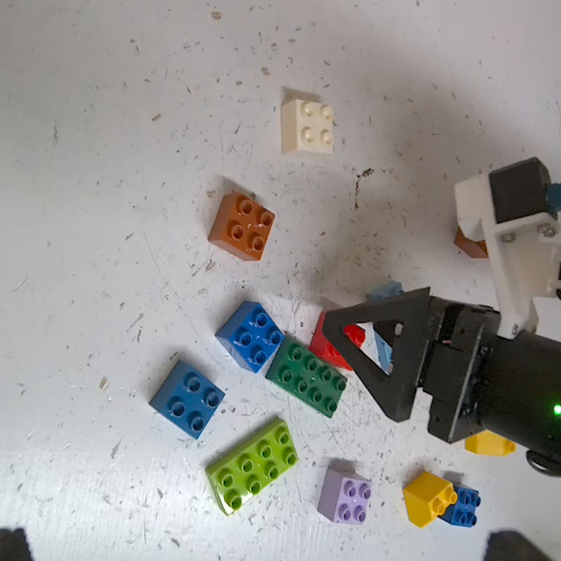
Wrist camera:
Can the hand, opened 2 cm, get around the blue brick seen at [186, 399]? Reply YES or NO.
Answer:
NO
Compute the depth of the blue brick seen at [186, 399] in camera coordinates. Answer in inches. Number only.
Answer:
11.3
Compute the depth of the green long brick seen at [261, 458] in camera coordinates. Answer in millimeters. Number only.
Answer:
319
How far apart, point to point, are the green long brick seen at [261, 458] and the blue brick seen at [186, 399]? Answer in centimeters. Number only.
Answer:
7.2
